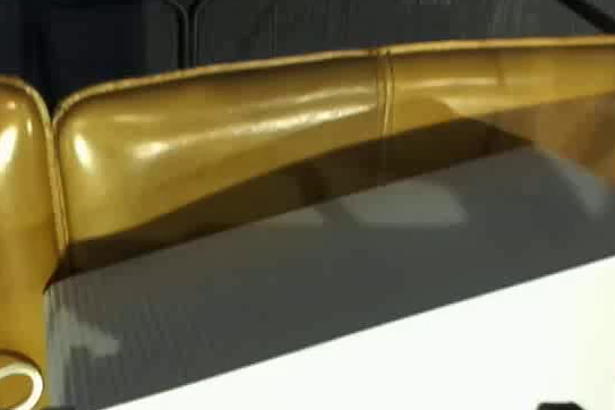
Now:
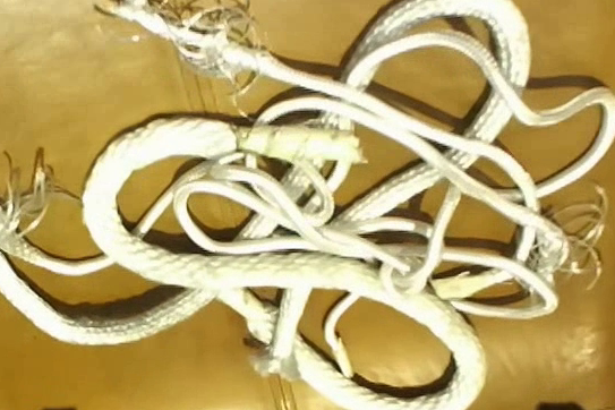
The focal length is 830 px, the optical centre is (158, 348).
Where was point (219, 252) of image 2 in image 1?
out of view
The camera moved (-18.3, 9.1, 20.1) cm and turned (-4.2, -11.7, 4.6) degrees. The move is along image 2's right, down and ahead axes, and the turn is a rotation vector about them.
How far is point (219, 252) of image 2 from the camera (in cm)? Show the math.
Same point in image 1: out of view, so can't triangulate
Estimated depth ≈ 45.8 cm
